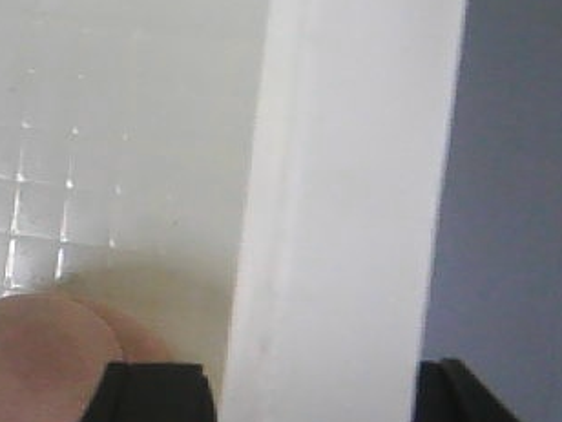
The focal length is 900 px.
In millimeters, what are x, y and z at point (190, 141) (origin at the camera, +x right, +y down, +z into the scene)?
(-32, -24, 314)

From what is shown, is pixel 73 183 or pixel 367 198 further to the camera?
pixel 73 183

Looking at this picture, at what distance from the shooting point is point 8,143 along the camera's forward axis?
0.315 metres

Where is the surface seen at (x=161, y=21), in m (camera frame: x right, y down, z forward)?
(-0.041, -0.065, 0.307)

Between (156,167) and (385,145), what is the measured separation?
0.233 metres

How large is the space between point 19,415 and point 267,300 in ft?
0.565

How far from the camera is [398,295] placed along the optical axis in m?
0.089

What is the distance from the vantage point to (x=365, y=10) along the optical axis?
8.7 centimetres

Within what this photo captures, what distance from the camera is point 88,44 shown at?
31.0 cm

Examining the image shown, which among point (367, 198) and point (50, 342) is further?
point (50, 342)

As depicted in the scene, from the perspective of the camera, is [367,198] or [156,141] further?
[156,141]

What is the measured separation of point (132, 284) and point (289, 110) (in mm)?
234

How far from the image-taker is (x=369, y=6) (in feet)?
0.286

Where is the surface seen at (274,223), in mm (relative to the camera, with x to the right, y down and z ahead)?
(-1, 1, 90)

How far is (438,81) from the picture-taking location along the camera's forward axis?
0.288ft

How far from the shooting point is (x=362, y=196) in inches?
3.49

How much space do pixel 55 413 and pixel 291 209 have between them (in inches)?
6.70

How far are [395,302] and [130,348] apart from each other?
206 mm

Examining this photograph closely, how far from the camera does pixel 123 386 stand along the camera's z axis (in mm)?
109

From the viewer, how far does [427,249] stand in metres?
0.089
